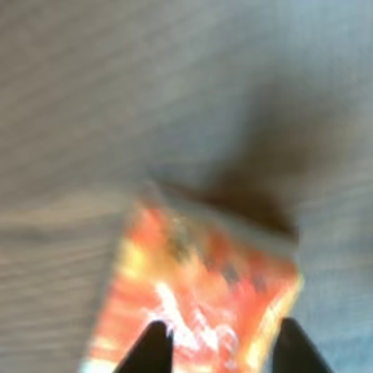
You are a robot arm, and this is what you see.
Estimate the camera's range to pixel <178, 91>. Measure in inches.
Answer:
Roughly 5.2 in.
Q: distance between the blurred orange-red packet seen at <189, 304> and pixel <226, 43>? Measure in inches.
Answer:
Roughly 3.1 in.
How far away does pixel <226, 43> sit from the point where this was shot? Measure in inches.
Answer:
Roughly 5.0 in.
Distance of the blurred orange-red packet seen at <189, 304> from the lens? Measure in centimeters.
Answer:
Roughly 12.7 cm.
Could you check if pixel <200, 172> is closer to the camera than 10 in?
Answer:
Yes.
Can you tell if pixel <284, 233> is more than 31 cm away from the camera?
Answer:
No.
